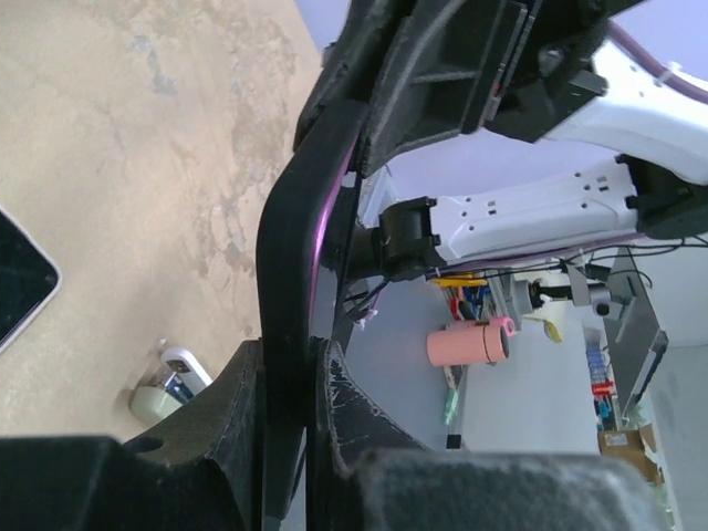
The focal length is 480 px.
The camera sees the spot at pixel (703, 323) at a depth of 304.3 centimeters.
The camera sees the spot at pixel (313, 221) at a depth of 10.7 centimeters.
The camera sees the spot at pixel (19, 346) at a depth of 26.9 centimeters.
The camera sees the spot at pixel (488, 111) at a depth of 19.6 centimeters.
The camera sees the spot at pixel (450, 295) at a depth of 109.7 centimeters.
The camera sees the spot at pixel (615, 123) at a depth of 33.4 centimeters.
